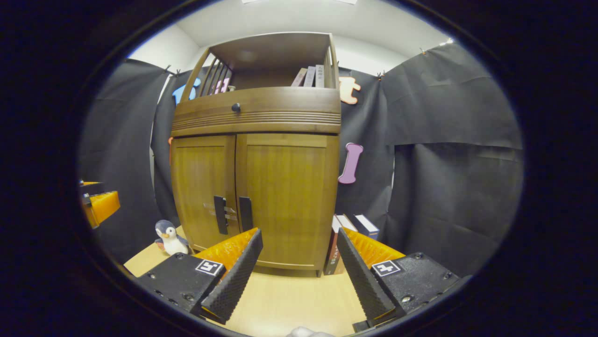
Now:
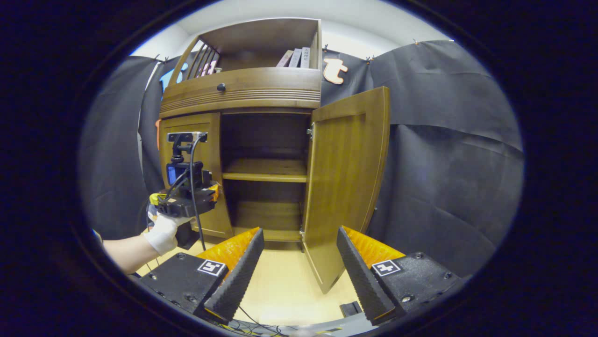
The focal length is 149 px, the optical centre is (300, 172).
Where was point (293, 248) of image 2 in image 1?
[310, 276]
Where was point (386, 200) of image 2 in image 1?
[404, 222]
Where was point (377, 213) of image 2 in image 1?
[396, 236]
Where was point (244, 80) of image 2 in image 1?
[259, 100]
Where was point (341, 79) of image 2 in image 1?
[355, 99]
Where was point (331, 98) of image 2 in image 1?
[347, 120]
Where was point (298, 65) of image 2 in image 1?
[313, 85]
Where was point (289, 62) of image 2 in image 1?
[304, 80]
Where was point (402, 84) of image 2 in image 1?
[415, 101]
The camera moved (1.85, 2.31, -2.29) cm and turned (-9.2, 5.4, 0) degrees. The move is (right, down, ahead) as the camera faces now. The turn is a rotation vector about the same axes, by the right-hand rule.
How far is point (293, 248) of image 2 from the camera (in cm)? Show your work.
In image 1: (310, 276)
Lens distortion: too large to triangulate
Depth by eye ≈ 59.1 cm
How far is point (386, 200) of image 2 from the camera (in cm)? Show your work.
In image 1: (404, 222)
Lens distortion: too large to triangulate
Depth by eye ≈ 88.8 cm
